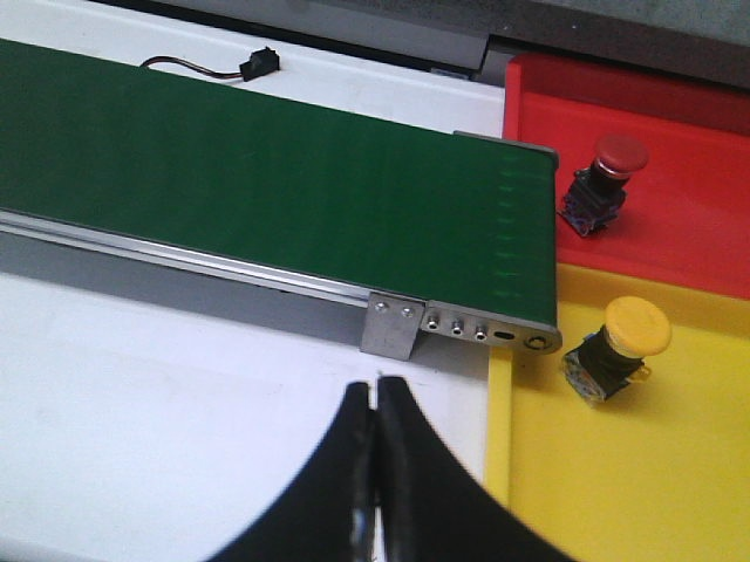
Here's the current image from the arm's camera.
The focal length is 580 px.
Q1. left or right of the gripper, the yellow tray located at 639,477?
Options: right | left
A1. right

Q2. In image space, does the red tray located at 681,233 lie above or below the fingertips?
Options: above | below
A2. above

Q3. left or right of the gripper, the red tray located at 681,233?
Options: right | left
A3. right

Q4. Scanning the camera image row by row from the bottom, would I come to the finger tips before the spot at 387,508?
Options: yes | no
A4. no

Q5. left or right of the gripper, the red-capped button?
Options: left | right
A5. right

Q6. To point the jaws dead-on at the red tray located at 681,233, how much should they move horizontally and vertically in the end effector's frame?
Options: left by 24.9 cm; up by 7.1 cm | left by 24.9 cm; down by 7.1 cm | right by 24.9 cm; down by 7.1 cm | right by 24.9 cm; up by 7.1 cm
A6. right by 24.9 cm; down by 7.1 cm

